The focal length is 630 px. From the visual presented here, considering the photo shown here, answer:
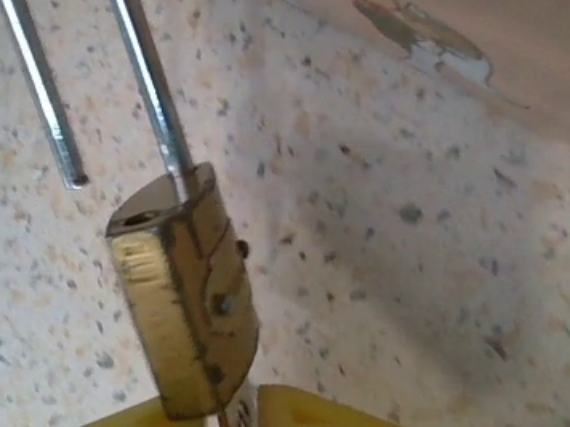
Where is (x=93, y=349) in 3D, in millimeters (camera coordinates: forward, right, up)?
(133, -41, -29)

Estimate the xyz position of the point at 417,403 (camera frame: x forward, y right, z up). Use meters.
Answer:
(0.101, 0.020, -0.030)

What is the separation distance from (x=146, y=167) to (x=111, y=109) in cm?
2.0

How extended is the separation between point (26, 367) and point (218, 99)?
3.00 inches

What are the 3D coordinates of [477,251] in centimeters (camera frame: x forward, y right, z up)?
(10.2, 3.0, -0.6)

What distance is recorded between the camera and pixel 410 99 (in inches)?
4.38

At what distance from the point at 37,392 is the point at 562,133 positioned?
4.66 inches

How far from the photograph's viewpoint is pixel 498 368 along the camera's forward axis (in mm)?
97

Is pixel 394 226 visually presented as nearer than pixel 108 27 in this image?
Yes

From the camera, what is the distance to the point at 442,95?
109mm

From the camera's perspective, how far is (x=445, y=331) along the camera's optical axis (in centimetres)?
10.1

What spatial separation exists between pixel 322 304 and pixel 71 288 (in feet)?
0.204

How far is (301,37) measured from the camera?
12.4cm

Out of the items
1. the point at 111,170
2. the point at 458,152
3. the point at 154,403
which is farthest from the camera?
the point at 111,170

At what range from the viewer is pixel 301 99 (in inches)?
4.79

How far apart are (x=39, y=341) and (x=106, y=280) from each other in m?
0.024

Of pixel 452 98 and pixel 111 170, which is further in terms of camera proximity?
pixel 111 170

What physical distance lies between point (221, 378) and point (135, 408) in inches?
0.50

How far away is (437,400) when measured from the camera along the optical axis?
10.0 cm

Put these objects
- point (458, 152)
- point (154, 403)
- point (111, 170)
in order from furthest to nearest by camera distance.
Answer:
1. point (111, 170)
2. point (458, 152)
3. point (154, 403)

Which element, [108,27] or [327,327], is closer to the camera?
[327,327]

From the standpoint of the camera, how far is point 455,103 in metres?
0.108

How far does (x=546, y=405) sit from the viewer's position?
93 mm
